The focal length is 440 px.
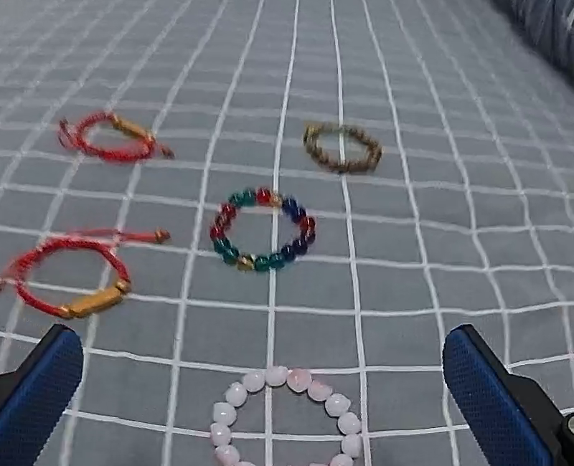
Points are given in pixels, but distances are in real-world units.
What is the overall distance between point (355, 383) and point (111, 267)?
15.5 centimetres

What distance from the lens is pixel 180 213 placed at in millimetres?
284

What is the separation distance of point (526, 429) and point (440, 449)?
161 millimetres

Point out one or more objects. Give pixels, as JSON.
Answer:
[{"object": "olive bead bracelet", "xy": [342, 148]}, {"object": "red cord bracelet", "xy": [64, 276]}, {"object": "pink bead bracelet", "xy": [286, 427]}, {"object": "multicolour bead bracelet", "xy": [262, 229]}]

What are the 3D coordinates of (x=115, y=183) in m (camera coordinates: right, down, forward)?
(-0.120, -0.034, 0.293)

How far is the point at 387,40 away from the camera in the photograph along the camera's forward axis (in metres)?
0.511

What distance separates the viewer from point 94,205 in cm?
27.7

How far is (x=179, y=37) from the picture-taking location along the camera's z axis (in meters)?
0.457

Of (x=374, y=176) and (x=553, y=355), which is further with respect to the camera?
(x=374, y=176)

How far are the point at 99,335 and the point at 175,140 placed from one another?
0.169 m

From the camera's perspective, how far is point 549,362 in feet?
0.788

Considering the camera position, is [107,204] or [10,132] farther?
[10,132]

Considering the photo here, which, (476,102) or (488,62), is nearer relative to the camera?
(476,102)

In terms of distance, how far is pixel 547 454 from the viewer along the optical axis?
0.204 feet

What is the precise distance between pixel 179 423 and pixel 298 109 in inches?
10.84

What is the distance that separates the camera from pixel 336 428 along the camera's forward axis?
0.211 m

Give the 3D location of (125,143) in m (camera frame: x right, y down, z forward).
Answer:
(-0.125, -0.069, 0.322)

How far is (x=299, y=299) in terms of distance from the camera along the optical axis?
0.842ft
